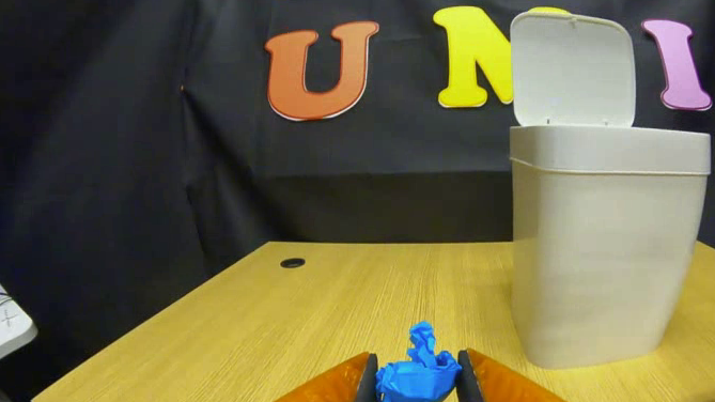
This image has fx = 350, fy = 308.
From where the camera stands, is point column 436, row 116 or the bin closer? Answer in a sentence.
The bin sits closer.
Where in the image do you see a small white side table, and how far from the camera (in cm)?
I can't find the small white side table in this picture.
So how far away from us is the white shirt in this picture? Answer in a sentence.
I don't see a white shirt.
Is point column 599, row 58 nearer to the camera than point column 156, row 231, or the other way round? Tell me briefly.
Should be point column 599, row 58.
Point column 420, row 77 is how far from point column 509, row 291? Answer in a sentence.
I'd say 55.0 cm.
